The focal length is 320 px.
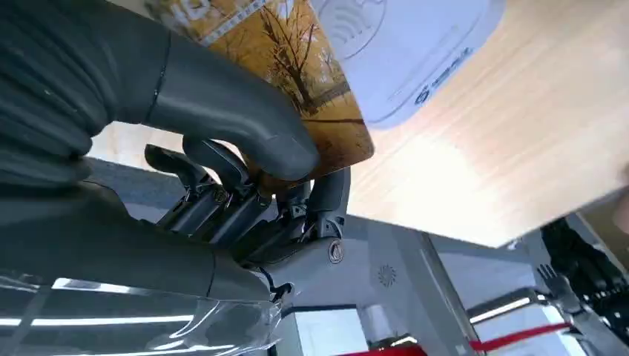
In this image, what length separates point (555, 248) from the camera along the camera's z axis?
1.755m

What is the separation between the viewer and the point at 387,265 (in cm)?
147.9

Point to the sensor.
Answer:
(400, 52)

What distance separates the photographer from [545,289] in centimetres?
166.7

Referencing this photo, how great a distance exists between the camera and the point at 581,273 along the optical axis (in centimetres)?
165.3

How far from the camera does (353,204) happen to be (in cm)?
30.5

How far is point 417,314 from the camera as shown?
135.3 centimetres
